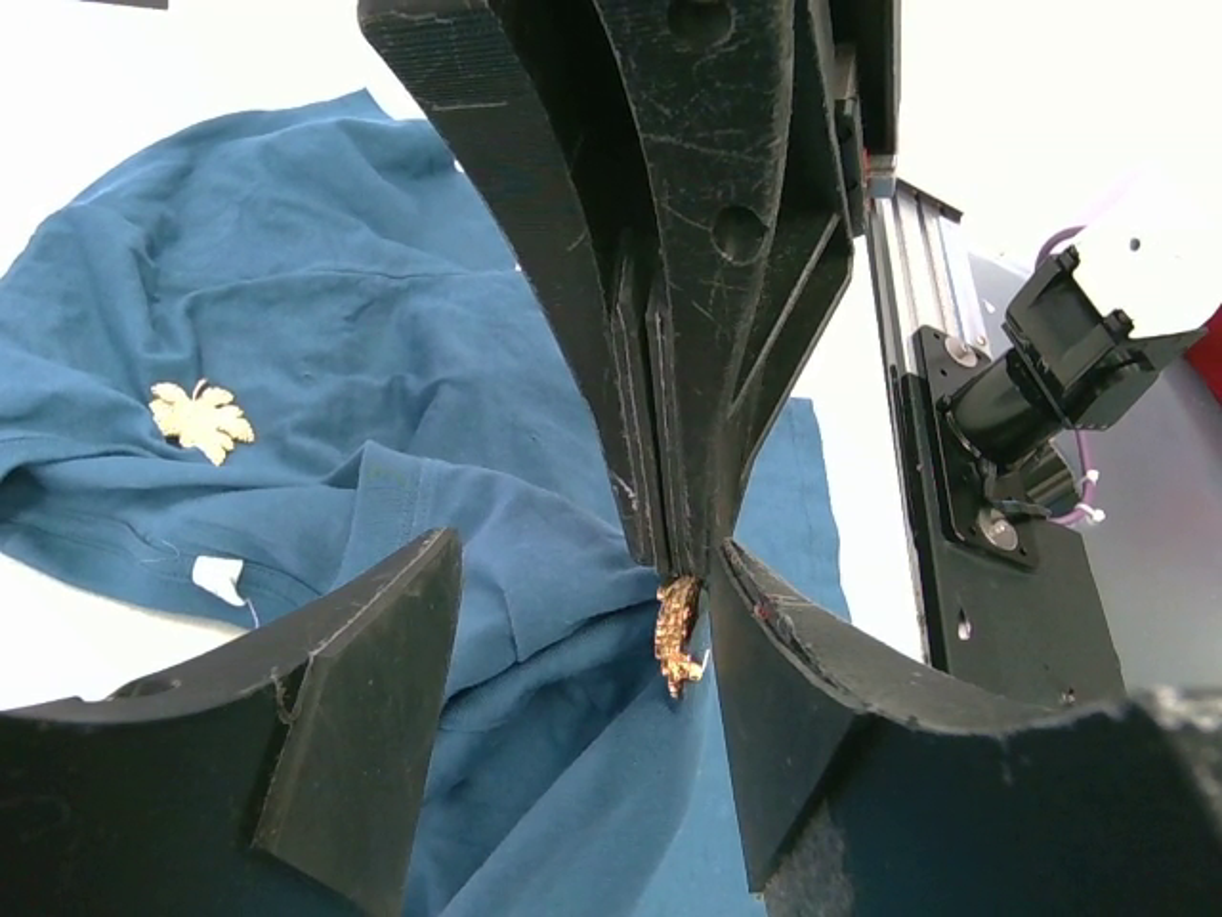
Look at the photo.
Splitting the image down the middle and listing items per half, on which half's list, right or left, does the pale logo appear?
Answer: left
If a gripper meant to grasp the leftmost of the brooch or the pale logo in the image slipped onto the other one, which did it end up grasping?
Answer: the brooch
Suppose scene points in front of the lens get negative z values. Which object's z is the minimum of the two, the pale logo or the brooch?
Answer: the pale logo
